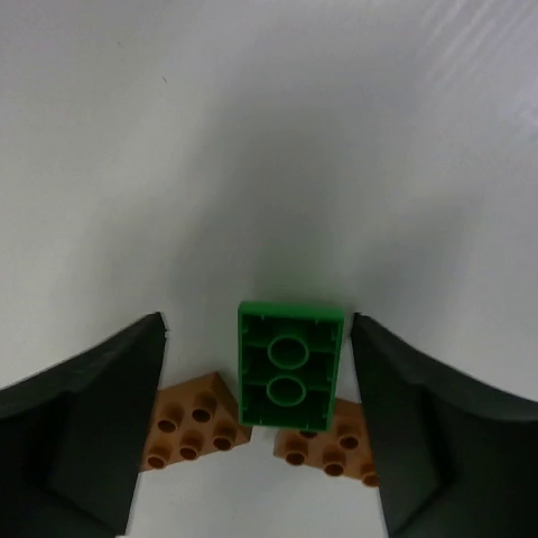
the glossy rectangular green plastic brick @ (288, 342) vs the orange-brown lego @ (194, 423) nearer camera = The glossy rectangular green plastic brick
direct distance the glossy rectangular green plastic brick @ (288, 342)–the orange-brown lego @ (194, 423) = 59 mm
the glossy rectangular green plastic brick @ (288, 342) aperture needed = 31 mm
